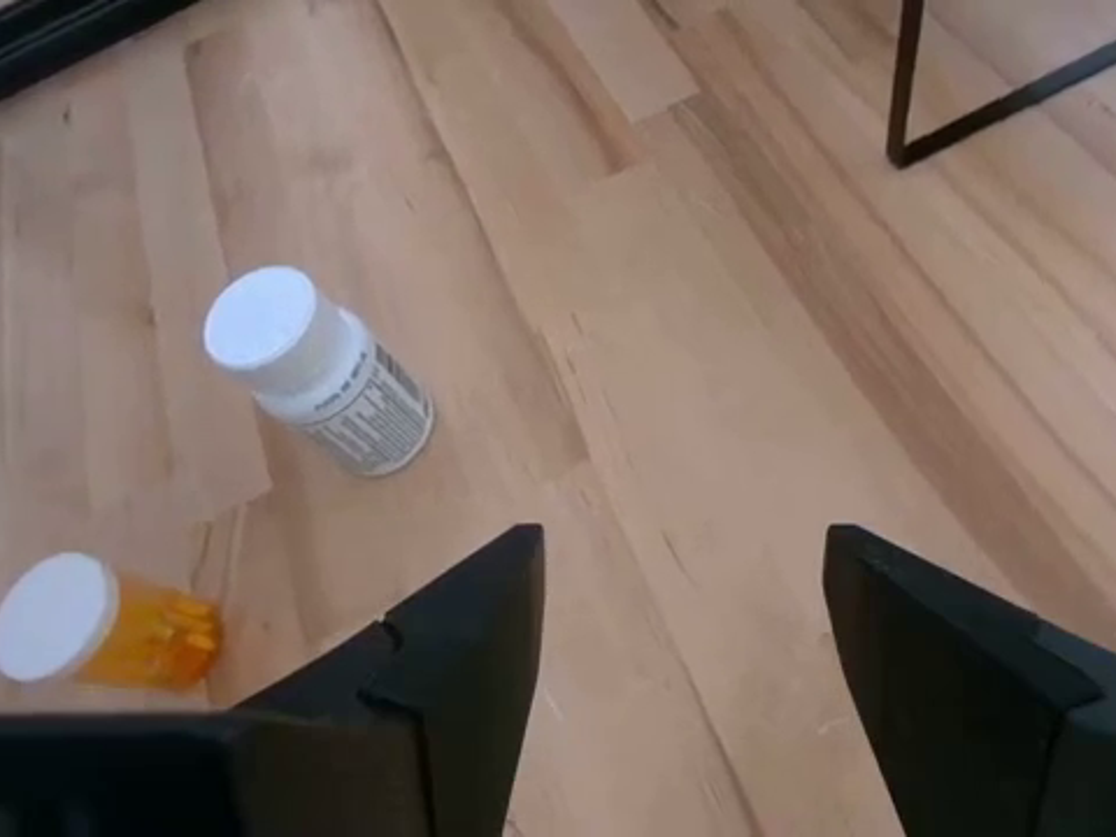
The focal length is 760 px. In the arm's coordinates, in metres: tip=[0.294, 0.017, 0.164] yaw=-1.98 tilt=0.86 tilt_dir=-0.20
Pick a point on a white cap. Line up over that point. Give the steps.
White cap: at (56, 612)
Going straight down, the gripper lands at: (772, 706)
Error right in the image ~ -0.240 m
Error up in the image ~ 0.028 m
Image right, in the arm's axes = (cos(yaw), sin(yaw)) = (cos(-1.98), sin(-1.98)) = (-0.398, -0.917)
Image up, in the arm's axes = (-sin(yaw), cos(yaw)) = (0.917, -0.398)
Move = error right * image right + error up * image up = -0.240 * (-0.398, -0.917) + 0.028 * (0.917, -0.398) = (0.121, 0.209) m
Goal = tip + move = (0.294, 0.017) + (0.121, 0.209) = (0.415, 0.226) m
Distance to move = sqrt(0.121**2 + 0.209**2) = 0.241 m
Lined up before moving (within 0.02 m)? 0.241 >= 0.02, so no
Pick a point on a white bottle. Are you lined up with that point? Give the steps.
White bottle: at (289, 340)
Going straight down, the gripper lands at: (772, 706)
Error right in the image ~ -0.146 m
Error up in the image ~ 0.109 m
Image right, in the arm's axes = (cos(yaw), sin(yaw)) = (cos(-1.98), sin(-1.98)) = (-0.398, -0.917)
Image up, in the arm's axes = (-sin(yaw), cos(yaw)) = (0.917, -0.398)
Move = error right * image right + error up * image up = -0.146 * (-0.398, -0.917) + 0.109 * (0.917, -0.398) = (0.158, 0.090) m
Goal = tip + move = (0.294, 0.017) + (0.158, 0.090) = (0.452, 0.107) m
Distance to move = sqrt(0.158**2 + 0.090**2) = 0.182 m
Lined up (within 0.02 m)? 0.182 >= 0.02, so no
